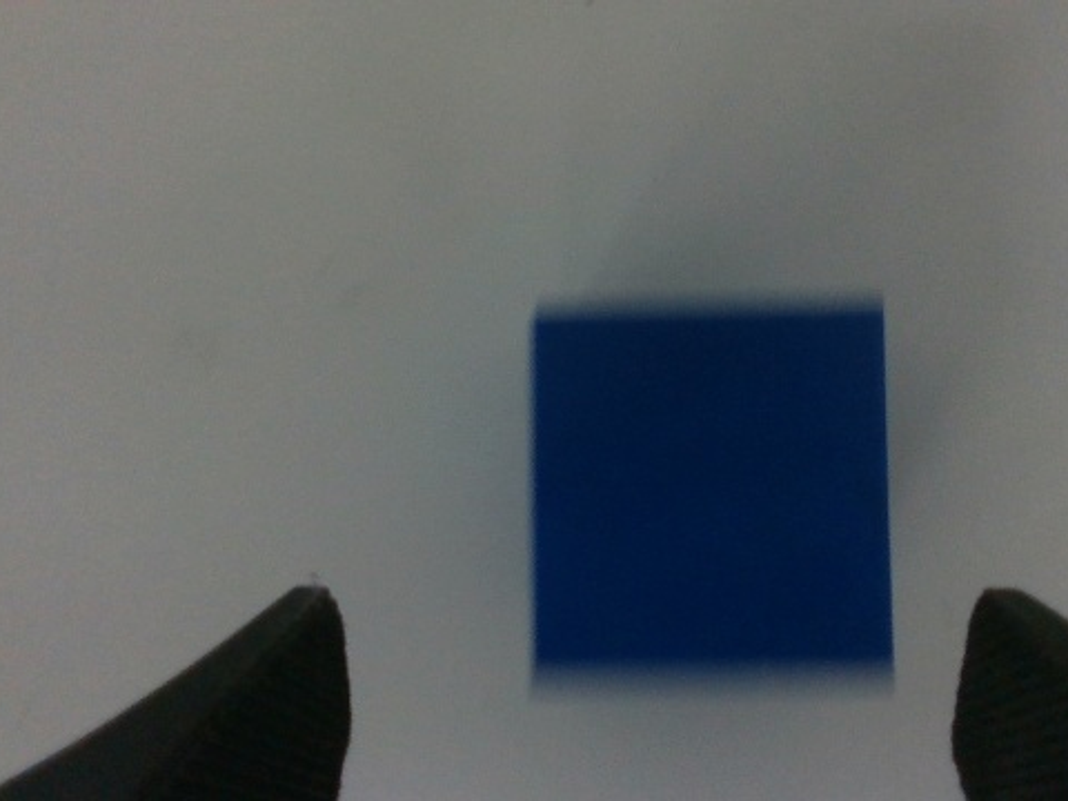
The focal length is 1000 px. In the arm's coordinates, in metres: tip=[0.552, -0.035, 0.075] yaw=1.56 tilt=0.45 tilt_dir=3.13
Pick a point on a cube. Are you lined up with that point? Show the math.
Cube: at (713, 490)
Where the gripper would land: (638, 655)
Error right in the image ≈ 0.010 m
Error up in the image ≈ 0.022 m
Image right, in the arm's axes = (cos(yaw), sin(yaw)) = (cos(1.56), sin(1.56)) = (0.011, 1.000)
Image up, in the arm's axes = (-sin(yaw), cos(yaw)) = (-1.000, 0.011)
Move = error right · image right + error up · image up = 0.010 · (0.011, 1.000) + 0.022 · (-1.000, 0.011) = (-0.022, 0.010) m
New position = tip + move = (0.552, -0.035) + (-0.022, 0.010) = (0.530, -0.025) m
Distance to move = √((-0.022)² + 0.010²) = 0.024 m
Lined up (within 0.02 m)? 0.024 ≥ 0.02, so no
